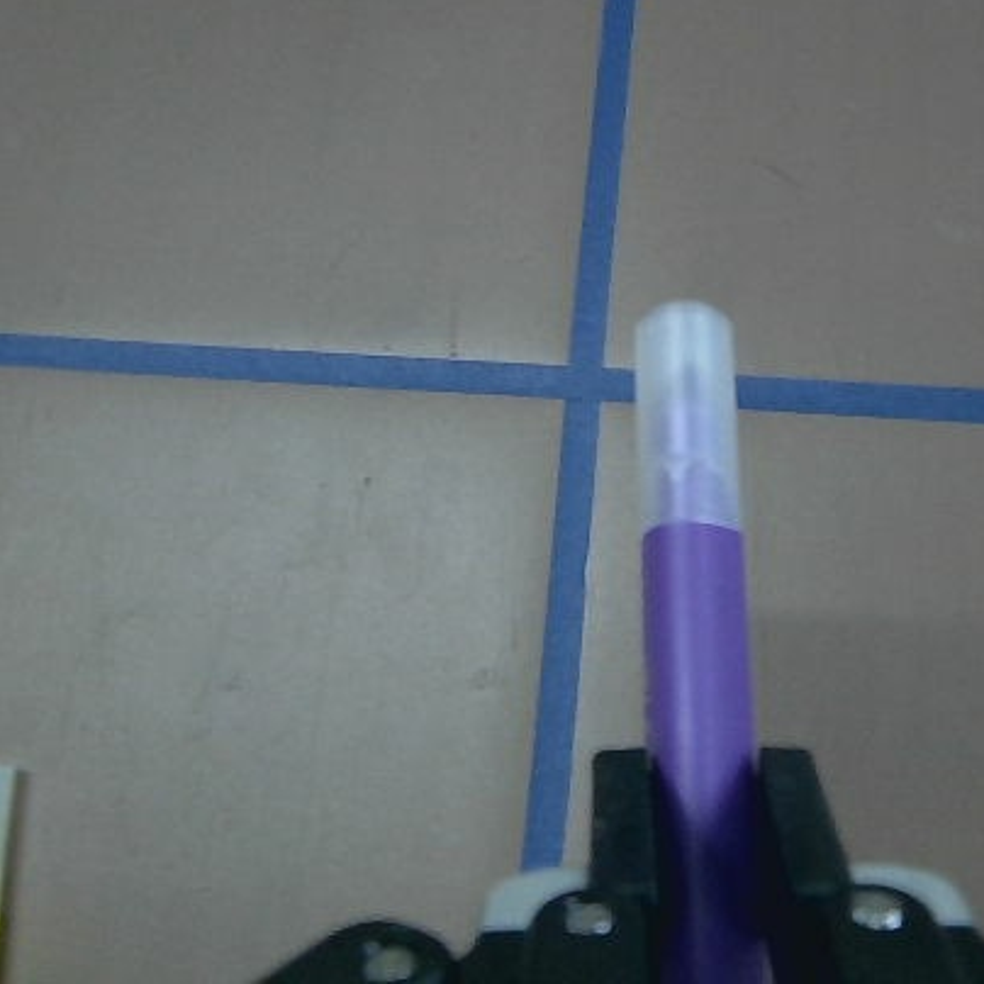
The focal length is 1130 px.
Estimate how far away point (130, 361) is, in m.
0.33
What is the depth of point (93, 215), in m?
0.34
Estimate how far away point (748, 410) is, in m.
0.31
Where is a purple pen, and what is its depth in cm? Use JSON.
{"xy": [688, 454], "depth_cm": 17.7}
